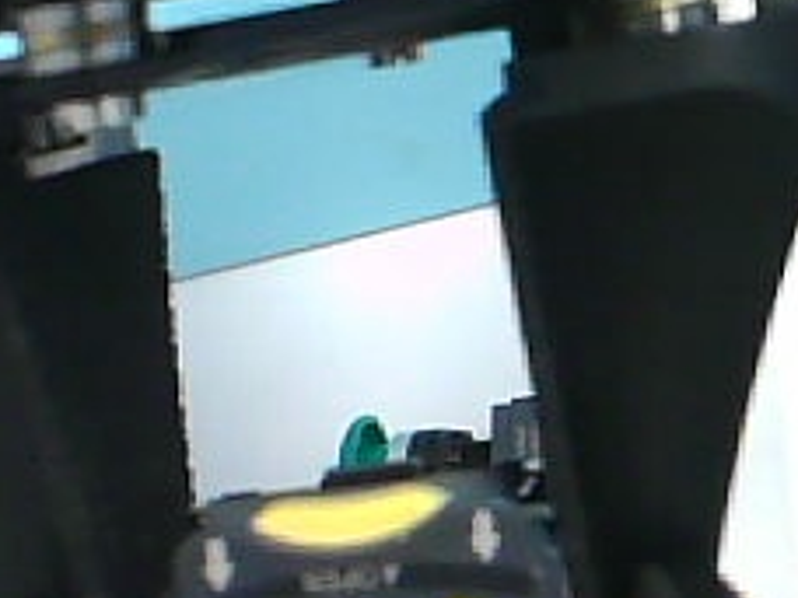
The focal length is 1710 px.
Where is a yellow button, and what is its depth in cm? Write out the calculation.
Location: (351, 519)
Endpoints: (261, 531), (438, 509)
Span in the image = √((438 − 261)² + (531 − 509)²) = 178 px
Physical span ≈ 1.2 cm
Depth = focal length × physical span / span in the image = 1710 × 1.2 / 178 = 11.5 cm
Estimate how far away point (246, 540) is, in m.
0.113
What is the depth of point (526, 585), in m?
0.110
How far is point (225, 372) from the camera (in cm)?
48.3
